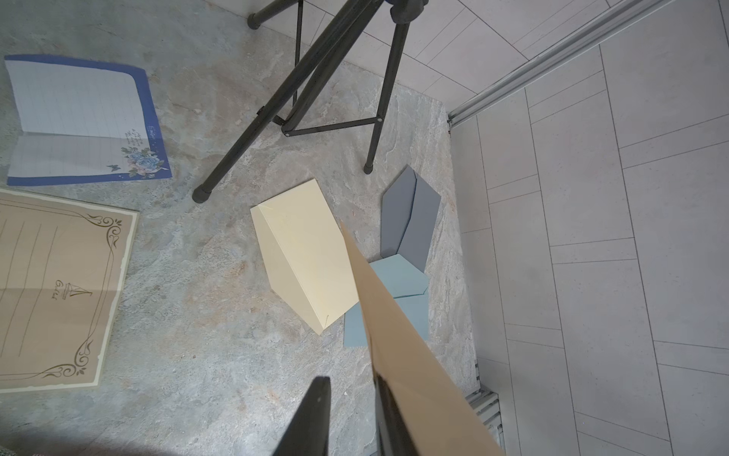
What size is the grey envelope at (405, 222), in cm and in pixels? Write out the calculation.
Real span ≈ 18.6 cm
Endpoints: (399, 253), (417, 174)
Span in the image = √((417 − 399)² + (253 − 174)²) = 81 px
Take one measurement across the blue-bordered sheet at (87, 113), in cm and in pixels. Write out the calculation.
Real span ≈ 13.6 cm
Endpoints: (87, 60), (89, 182)
Span in the image = √((89 − 87)² + (182 − 60)²) = 122 px
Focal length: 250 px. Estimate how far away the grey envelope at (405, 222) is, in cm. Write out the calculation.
Distance from the camera = focal length × real span / span in the image = 250 × 18.6 / 81 = 57.4 cm
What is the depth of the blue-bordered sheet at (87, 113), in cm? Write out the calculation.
Distance from the camera = focal length × real span / span in the image = 250 × 13.6 / 122 = 27.9 cm
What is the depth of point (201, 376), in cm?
32.8
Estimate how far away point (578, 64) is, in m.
0.53
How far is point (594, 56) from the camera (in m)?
0.51
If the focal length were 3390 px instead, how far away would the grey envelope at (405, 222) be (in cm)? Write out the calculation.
Distance from the camera = focal length × real span / span in the image = 3390 × 18.6 / 81 = 778.4 cm
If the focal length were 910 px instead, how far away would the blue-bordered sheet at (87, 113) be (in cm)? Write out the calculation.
Distance from the camera = focal length × real span / span in the image = 910 × 13.6 / 122 = 101.4 cm
